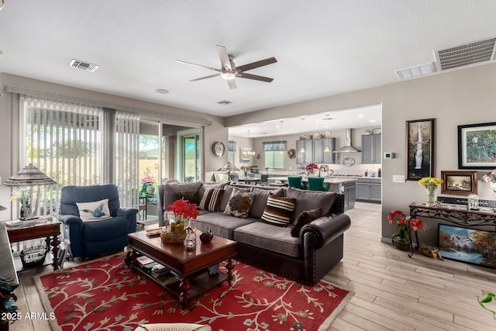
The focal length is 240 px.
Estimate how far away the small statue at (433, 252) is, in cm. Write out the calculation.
Endpoints: (420, 244), (443, 260)
Physical size ~ 40.3 cm
Apparent size = sqrt((443 - 420)**2 + (260 - 244)**2) = 28 px
Distance from the camera = focal length * physical size / apparent size = 240 * 40.3 / 28 = 345.4 cm
